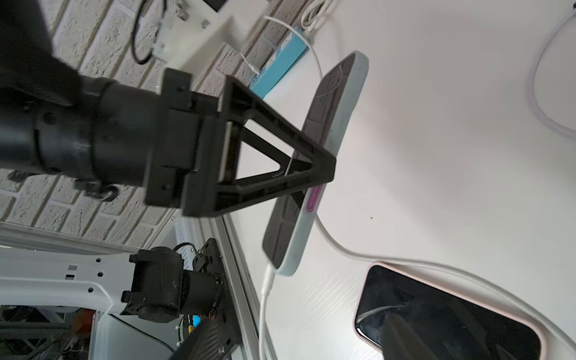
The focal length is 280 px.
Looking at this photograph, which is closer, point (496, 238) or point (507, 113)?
point (496, 238)

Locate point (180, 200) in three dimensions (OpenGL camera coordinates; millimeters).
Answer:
(-53, -9, -144)

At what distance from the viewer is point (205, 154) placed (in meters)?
0.134

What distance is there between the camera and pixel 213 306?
1.512ft

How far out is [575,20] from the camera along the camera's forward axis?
24.5 cm

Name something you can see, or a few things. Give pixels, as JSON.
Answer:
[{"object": "charging cable", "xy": [262, 340]}]

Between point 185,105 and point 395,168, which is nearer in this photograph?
point 185,105

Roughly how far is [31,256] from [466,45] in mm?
555

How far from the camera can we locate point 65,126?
0.488 ft

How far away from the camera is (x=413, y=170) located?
1.023 ft

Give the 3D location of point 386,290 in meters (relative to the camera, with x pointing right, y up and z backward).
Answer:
(0.103, -0.107, -0.284)

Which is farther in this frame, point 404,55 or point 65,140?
point 404,55

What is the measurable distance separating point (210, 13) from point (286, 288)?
0.325m

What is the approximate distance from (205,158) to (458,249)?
0.246 m

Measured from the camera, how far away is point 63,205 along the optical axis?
64.8 centimetres

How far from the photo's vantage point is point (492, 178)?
0.253 metres

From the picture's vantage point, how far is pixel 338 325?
1.046 feet

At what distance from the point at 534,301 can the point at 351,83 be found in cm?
21.4
